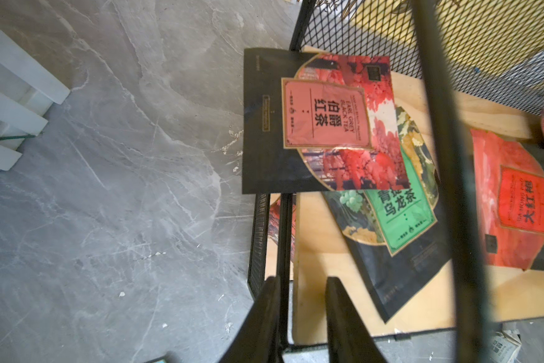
Prompt: How far should the end effector advance along its axis to be level with the green bag near (400, 219)?
Options: 0.3 inches | 1.0 inches | 1.8 inches | 0.5 inches
Response: 1.0 inches

Prompt: Is the red bag near (517, 212) on the left or right of the gripper as seen in the photo?
Options: right | left
Response: right

Prompt: How far would my fingertips travel in a straight line to get to the Earl Grey bag near (322, 119)?
Options: 3.0 inches | 17.0 inches | 9.6 inches | 5.4 inches
Response: 3.0 inches

